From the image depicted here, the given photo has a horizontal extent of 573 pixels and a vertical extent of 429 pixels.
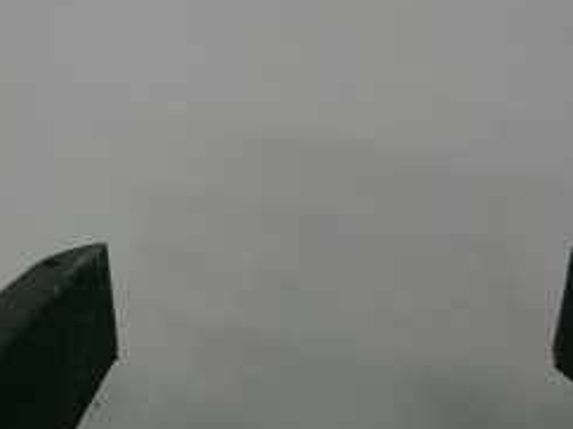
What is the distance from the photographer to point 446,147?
0.162 m

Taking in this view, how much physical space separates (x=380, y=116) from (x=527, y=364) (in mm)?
87

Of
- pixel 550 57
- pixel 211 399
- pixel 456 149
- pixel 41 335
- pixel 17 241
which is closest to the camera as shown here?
pixel 41 335

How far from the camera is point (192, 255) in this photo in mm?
137

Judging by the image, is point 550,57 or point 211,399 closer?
point 211,399

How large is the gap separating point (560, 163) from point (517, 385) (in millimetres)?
76

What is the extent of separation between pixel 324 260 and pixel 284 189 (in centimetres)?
2.6

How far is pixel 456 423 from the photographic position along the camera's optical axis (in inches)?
4.43

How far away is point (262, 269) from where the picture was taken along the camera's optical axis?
0.442 ft

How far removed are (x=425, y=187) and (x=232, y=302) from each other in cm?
6.7

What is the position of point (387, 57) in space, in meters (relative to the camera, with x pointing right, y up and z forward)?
(0.037, 0.057, 0.187)

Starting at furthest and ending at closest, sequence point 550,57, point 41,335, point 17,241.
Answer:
point 550,57 > point 17,241 > point 41,335

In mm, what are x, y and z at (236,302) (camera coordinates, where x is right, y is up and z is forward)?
(-12, -22, 129)

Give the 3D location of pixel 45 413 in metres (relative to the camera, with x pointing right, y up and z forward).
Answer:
(-0.033, -0.028, 0.070)

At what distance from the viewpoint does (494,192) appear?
15.2 cm

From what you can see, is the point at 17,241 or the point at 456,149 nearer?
the point at 17,241

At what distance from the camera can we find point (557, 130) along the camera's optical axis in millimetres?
168

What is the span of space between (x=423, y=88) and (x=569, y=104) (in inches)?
1.96

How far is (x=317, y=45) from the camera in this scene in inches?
7.49

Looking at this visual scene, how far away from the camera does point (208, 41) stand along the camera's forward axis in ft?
0.625

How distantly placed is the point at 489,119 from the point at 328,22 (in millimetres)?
72

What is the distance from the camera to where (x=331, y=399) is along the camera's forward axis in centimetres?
11.5

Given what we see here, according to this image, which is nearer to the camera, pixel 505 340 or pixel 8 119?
pixel 505 340
